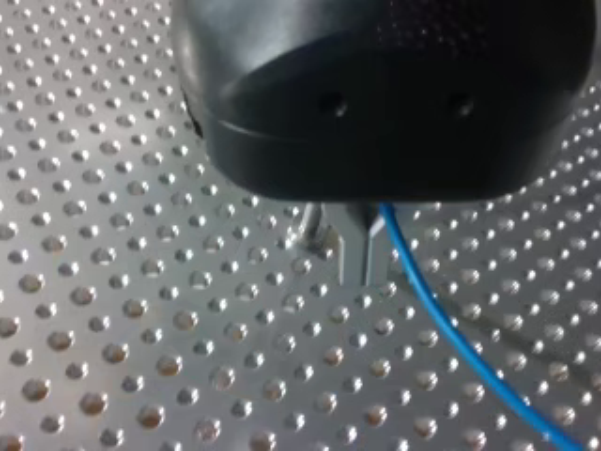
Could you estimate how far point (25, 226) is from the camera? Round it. 24 cm
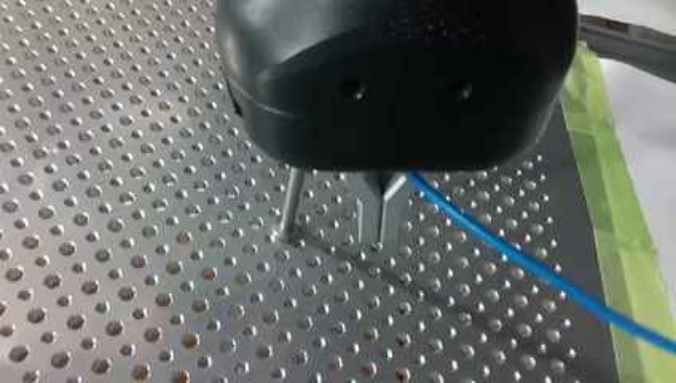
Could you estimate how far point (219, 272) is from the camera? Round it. 29 cm
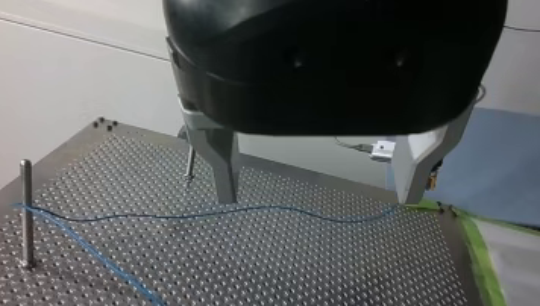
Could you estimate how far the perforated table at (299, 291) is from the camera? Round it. 67 cm
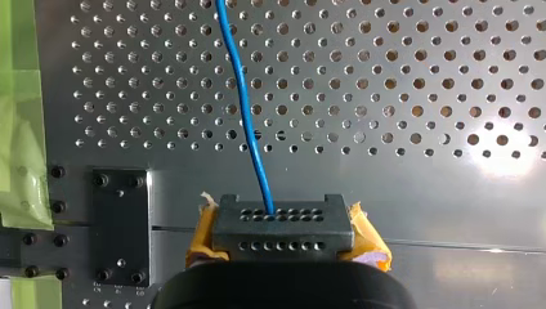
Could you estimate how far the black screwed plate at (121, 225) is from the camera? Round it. 32 cm
